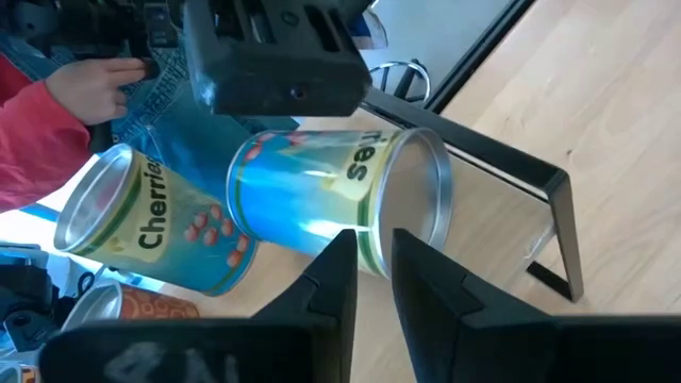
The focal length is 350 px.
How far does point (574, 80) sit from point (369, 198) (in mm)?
322

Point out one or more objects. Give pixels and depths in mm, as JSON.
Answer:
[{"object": "red sleeve", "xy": [44, 138], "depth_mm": 416}]

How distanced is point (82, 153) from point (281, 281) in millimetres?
406

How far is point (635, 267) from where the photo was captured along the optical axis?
0.782ft

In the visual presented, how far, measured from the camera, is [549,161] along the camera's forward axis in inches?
12.07

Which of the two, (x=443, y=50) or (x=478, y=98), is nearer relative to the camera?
(x=478, y=98)

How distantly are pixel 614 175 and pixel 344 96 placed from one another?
0.281 metres

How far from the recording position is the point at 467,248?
6.18 inches

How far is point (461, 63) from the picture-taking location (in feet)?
1.370

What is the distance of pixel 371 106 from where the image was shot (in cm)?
18.3

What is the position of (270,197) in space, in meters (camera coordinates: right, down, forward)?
(-0.029, 0.003, 0.148)

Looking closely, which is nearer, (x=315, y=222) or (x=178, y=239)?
(x=315, y=222)

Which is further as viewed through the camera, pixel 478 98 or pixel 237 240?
pixel 478 98

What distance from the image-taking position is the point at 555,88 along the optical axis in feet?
1.098

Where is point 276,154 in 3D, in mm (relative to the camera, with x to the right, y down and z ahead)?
(-28, -16, 152)

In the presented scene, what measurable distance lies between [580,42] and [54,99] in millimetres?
591

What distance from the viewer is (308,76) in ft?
0.281

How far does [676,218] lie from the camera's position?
0.239 meters
